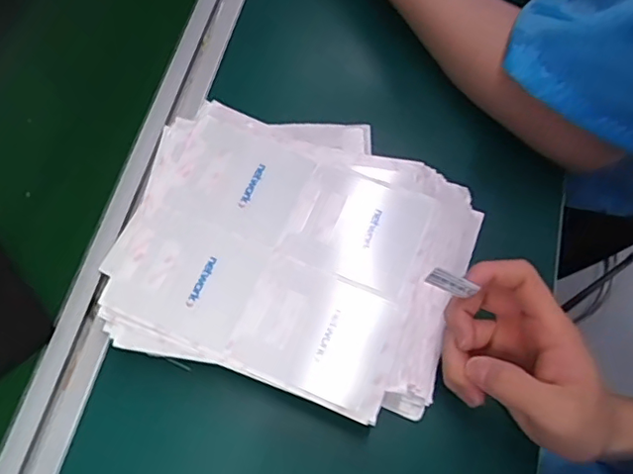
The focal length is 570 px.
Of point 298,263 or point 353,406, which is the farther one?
point 298,263

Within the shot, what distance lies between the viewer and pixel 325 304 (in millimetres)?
377

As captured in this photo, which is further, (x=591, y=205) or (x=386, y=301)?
(x=591, y=205)

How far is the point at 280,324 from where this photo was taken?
37.2 centimetres

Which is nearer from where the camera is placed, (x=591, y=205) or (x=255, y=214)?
(x=255, y=214)

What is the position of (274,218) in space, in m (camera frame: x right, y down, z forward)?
(-0.030, -0.013, 0.404)

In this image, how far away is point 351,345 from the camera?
14.48 inches

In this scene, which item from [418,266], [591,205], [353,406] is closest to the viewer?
[353,406]

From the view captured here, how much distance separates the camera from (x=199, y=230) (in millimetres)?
395

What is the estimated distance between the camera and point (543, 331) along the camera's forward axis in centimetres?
33.2

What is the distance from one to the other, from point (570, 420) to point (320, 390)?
0.461 feet

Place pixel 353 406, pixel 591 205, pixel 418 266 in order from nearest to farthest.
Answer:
1. pixel 353 406
2. pixel 418 266
3. pixel 591 205

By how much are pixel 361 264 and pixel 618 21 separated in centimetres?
21.4

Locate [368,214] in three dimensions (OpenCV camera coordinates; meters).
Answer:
(0.036, -0.016, 0.402)

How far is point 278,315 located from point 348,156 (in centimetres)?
13.0

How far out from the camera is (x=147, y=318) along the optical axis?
37.1 centimetres

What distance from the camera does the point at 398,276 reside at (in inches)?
15.15

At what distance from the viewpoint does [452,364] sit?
358mm

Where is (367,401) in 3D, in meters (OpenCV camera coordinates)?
(0.031, 0.101, 0.355)

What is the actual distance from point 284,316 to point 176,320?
0.231 feet

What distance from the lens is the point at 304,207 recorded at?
1.335 ft

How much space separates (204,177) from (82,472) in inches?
8.91

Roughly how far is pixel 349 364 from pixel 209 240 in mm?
126
